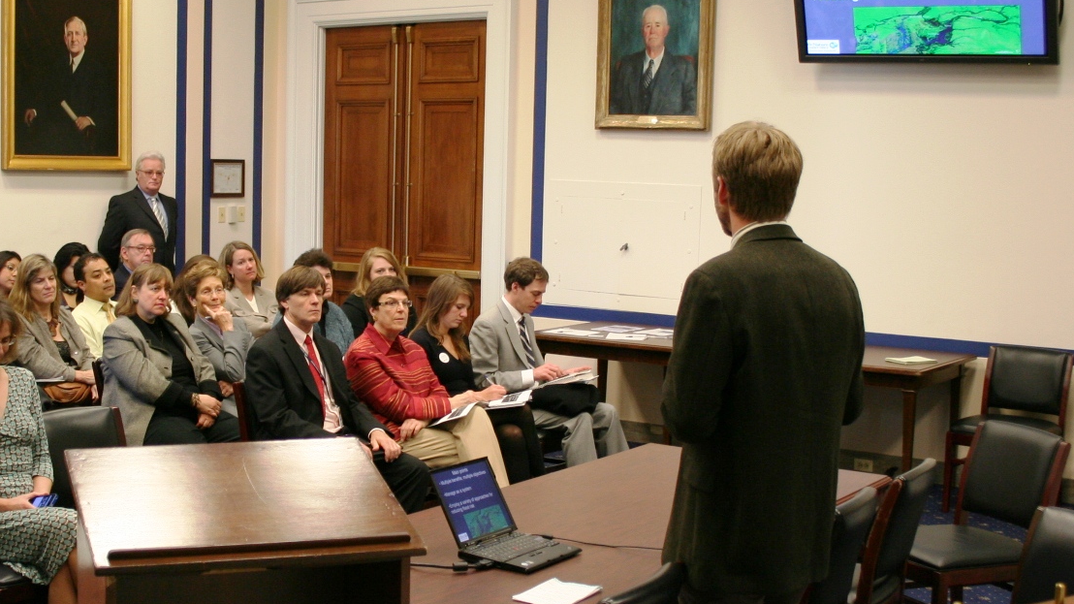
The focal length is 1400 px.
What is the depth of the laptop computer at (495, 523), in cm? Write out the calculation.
Opposite edges: (435, 470), (537, 569)
Physical size: about 34.8 cm
Size in the image = sqrt((537 - 435)^2 + (569 - 470)^2) = 142 px
Depth = focal length * physical size / size in the image = 1400 * 34.8 / 142 = 343.1 cm
